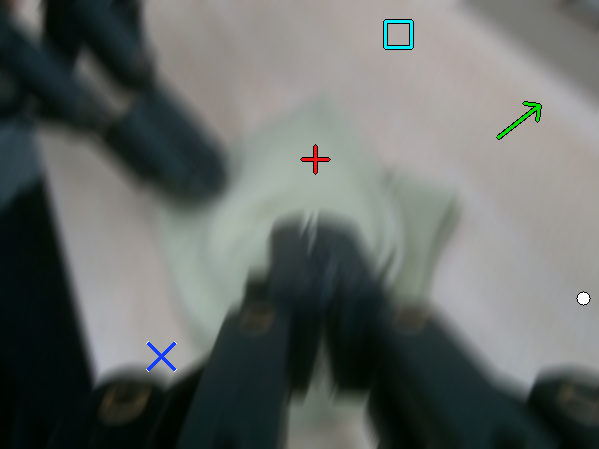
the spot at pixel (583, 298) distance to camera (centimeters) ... 13
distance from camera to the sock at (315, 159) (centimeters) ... 15
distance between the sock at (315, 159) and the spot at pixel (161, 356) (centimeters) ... 9
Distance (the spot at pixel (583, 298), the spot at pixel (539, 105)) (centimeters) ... 8
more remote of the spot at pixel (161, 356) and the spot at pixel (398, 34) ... spot at pixel (398, 34)
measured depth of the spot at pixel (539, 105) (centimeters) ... 16
